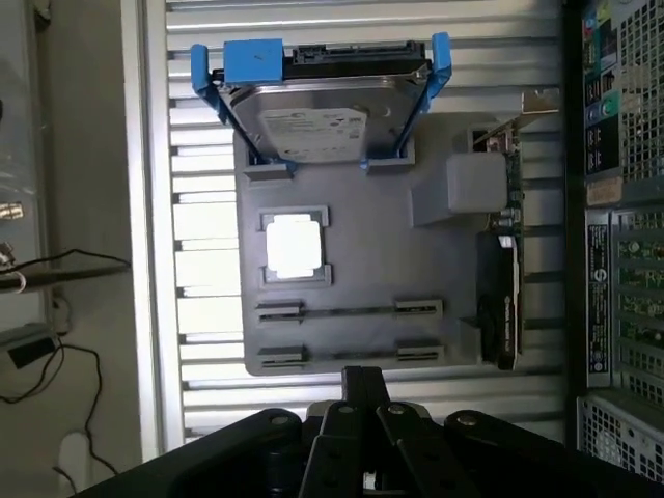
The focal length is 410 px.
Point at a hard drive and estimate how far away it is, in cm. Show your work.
Position in the image: (322, 104)
Endpoints: (210, 104), (434, 97)
Apparent size = √((434 − 210)² + (104 − 97)²) = 224 px
Real size ≈ 11.2 cm
Distance = focal length × real size ÷ apparent size = 410 × 11.2 ÷ 224 = 20.5 cm
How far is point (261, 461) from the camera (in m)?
0.09
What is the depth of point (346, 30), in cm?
34.4
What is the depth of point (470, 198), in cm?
19.5
